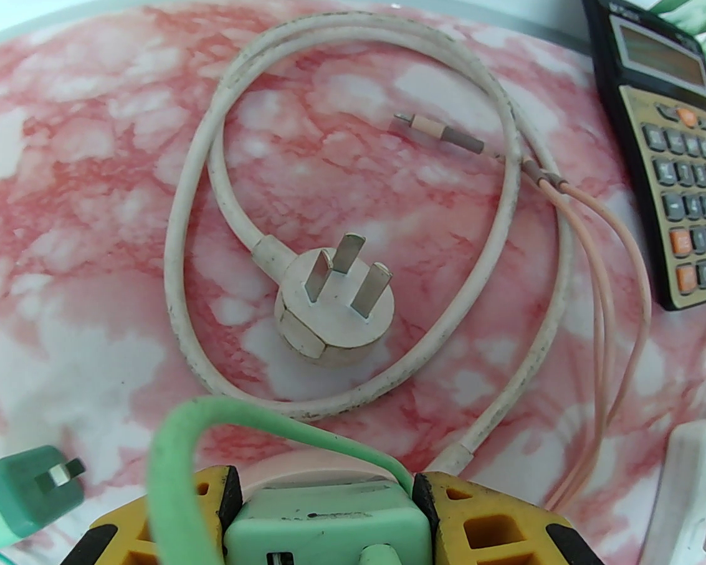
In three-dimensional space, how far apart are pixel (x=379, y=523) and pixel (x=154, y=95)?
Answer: 7.0 in
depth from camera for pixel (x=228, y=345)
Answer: 5.6 in
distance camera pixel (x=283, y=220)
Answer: 6.0 in
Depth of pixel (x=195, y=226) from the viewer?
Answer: 5.8 in
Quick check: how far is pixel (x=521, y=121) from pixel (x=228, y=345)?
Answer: 6.4 in
